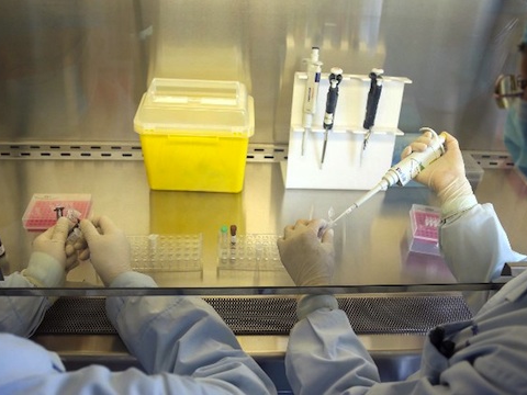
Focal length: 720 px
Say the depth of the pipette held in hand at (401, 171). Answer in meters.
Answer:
I'd estimate 1.35 m.
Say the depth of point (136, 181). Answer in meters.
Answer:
I'd estimate 1.49 m.
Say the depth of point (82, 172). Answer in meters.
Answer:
I'd estimate 1.50 m.
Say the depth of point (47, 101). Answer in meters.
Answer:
I'd estimate 1.51 m.
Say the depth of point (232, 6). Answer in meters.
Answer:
I'd estimate 1.42 m.
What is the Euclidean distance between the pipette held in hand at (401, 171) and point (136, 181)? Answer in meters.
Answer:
About 0.53 m, straight-line.
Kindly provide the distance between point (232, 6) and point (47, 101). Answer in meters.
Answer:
It's about 0.44 m.
